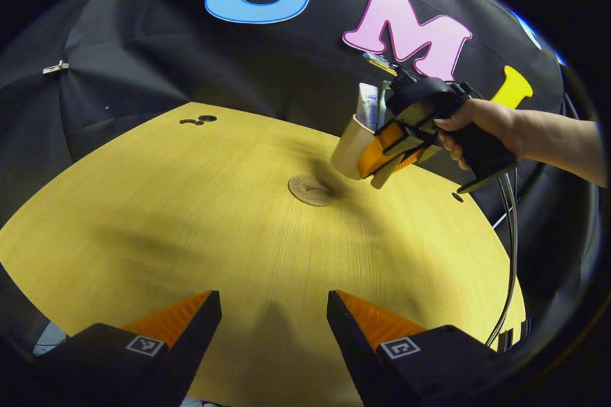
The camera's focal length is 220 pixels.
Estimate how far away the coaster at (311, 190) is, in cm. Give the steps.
Actual size ≈ 8.8 cm
Edges: (289, 182), (332, 198)
Apparent size = sqrt((332 - 289)^2 + (198 - 182)^2) = 46 px
Distance from the camera = focal length * actual size / apparent size = 220 * 8.8 / 46 = 42.1 cm
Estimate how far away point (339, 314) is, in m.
0.116
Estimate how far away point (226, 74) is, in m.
0.554
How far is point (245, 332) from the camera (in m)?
0.182
